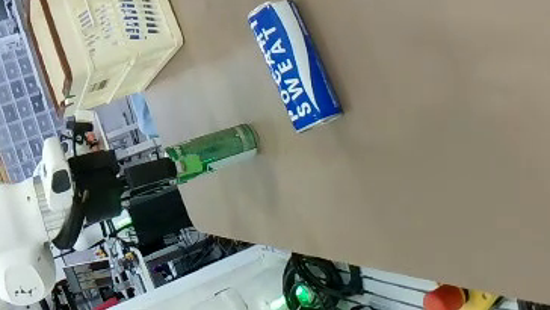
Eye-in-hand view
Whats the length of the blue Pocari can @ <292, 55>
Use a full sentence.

Tip to tip, the blue Pocari can @ <292, 55> measures about 129 mm.

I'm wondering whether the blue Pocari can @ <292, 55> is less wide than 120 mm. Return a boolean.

True

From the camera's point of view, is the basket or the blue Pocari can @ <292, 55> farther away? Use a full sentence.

Seen from the camera, of the blue Pocari can @ <292, 55> and the basket the further one is the basket.

